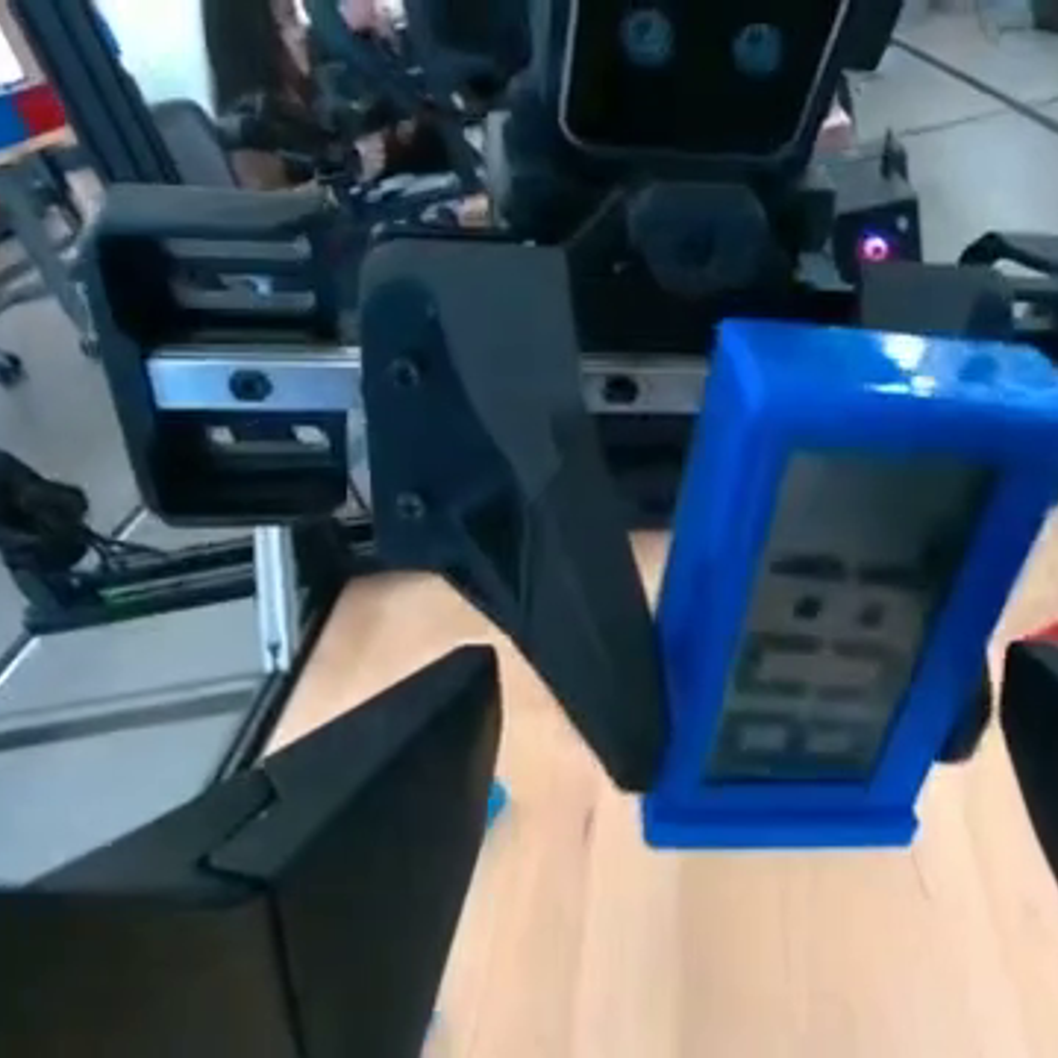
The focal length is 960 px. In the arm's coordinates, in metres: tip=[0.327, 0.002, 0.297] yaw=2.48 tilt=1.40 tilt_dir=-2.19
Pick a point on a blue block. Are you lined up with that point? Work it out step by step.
Blue block: pixel (853, 589)
Where the gripper would land if lowered vertically: (765, 685)
Offset right in the image ≈ 0.011 m
Offset up in the image ≈ -0.005 m (measured parallel to the ground, though from here the point appears above the landing spot)
Image right, in the arm's axes = (cos(yaw), sin(yaw)) = (cos(2.48), sin(2.48)) = (-0.789, 0.614)
Image up, in the arm's axes = (-sin(yaw), cos(yaw)) = (-0.614, -0.789)
Move = offset right · image right + offset up · image up = 0.011 · (-0.789, 0.614) + (-0.005) · (-0.614, -0.789) = (-0.006, 0.011) m
Goal = tip + move = (0.327, 0.002) + (-0.006, 0.011) = (0.321, 0.013) m
Distance to move = √((-0.006)² + 0.011²) = 0.013 m
Lined up (within 0.02 m)? 0.013 < 0.02, so yes
